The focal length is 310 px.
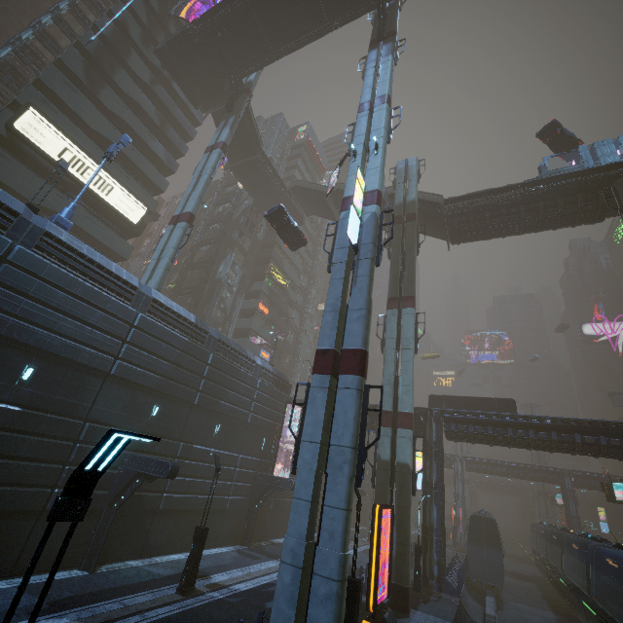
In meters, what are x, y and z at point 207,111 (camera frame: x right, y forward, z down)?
(-12.61, 37.88, -24.32)

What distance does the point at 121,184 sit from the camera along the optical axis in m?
28.6

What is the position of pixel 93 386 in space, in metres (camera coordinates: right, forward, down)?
(-10.77, 15.42, 3.73)

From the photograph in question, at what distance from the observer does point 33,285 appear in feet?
44.0

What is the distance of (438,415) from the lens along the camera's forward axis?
86.5ft

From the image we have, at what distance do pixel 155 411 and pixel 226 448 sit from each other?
23.3 feet

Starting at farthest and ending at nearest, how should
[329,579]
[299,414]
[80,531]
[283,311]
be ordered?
[283,311], [299,414], [80,531], [329,579]

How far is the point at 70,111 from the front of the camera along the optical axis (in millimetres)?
26047

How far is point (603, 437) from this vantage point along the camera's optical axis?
21.2 metres

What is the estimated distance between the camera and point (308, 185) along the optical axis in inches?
1613

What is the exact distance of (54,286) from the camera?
46.7 ft

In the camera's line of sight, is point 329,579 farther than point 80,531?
No

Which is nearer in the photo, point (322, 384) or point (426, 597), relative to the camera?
point (322, 384)

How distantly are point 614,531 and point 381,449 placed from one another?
80.9m

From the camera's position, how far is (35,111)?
901 inches

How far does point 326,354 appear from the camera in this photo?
502 inches

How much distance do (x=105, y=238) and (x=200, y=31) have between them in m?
22.3

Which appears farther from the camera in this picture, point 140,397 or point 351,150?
point 351,150

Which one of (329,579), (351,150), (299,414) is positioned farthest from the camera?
(299,414)

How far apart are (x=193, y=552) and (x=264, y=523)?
14.1 m

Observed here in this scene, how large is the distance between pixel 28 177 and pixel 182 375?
1904 cm

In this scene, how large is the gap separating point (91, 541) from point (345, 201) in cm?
2074

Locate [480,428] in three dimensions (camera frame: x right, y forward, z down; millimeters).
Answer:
(13360, 24641, 9279)
